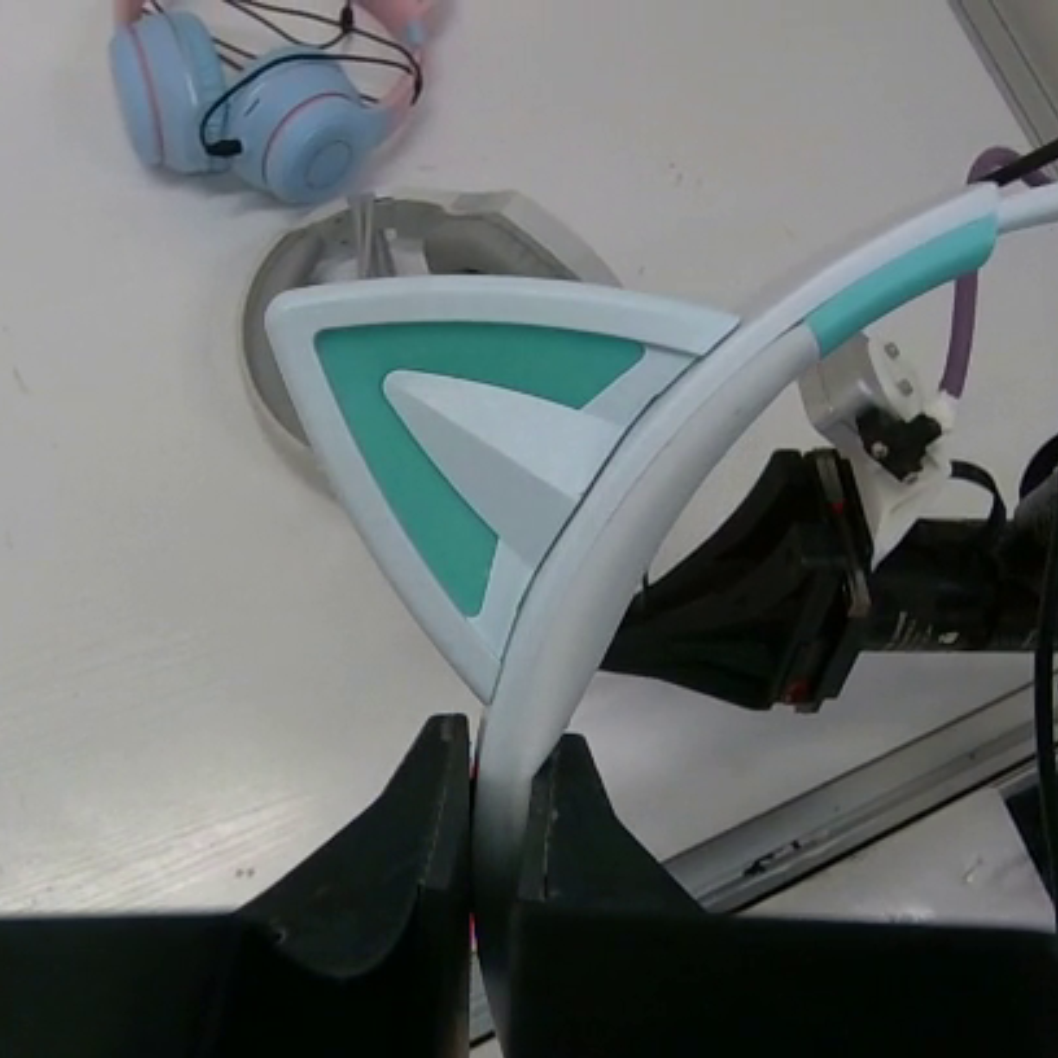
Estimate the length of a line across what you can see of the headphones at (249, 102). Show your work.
Actual size ≈ 16.7 cm
Endpoints: (120, 102), (413, 102)
Size in the image = 413 - 120 = 293 px
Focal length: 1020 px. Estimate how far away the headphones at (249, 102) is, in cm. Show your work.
Distance = focal length * actual size / size in the image = 1020 * 16.7 / 293 = 58.1 cm
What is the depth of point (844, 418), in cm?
34.0
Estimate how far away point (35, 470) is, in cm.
54.2
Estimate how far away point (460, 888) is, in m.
0.094
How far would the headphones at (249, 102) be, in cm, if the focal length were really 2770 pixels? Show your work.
Distance = focal length * actual size / size in the image = 2770 * 16.7 / 293 = 157.9 cm
